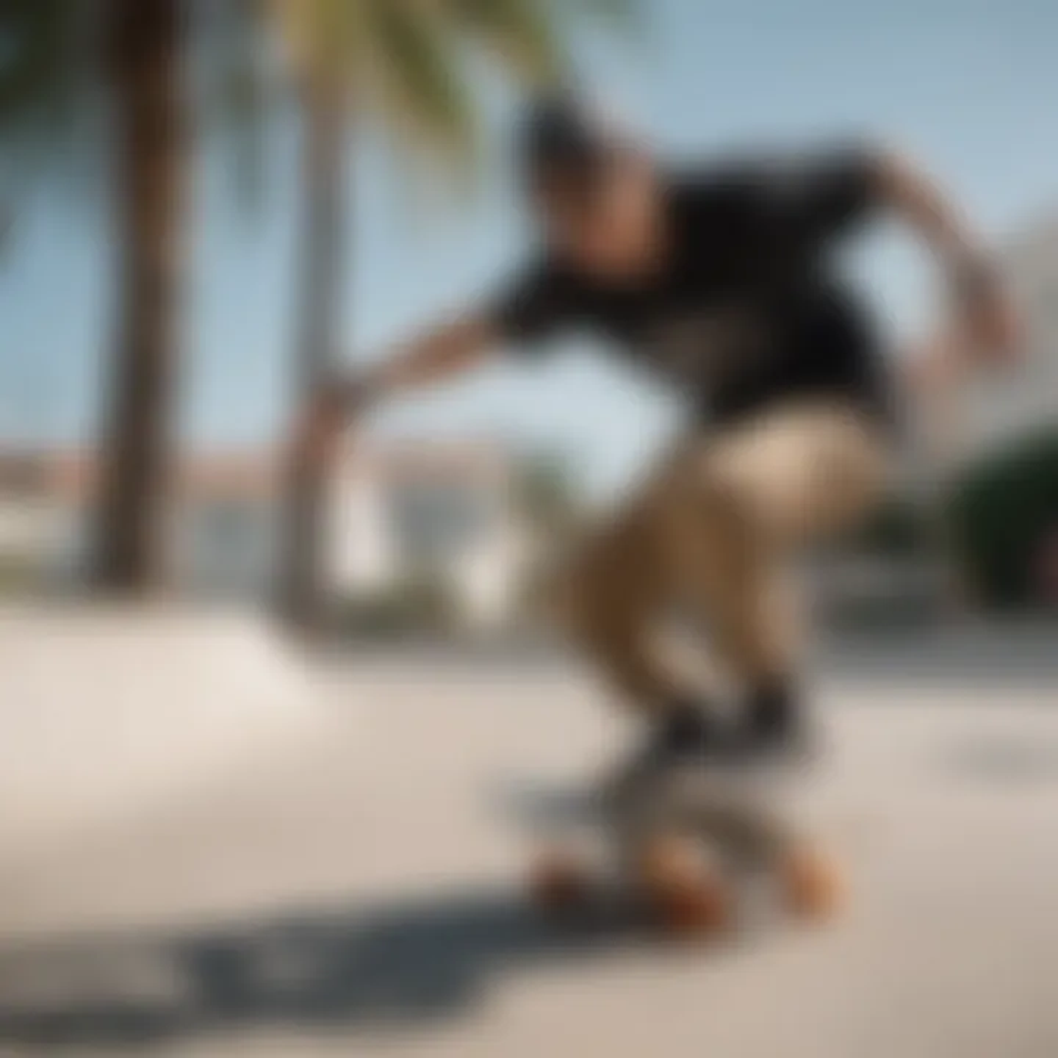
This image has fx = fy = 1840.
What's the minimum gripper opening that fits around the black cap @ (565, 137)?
about 0.14 metres
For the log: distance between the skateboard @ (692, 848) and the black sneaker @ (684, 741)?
about 0.30 metres
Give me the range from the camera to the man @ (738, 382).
about 3.68 metres
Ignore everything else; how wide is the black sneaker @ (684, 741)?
about 0.11 metres
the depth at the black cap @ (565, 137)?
about 3.64 metres
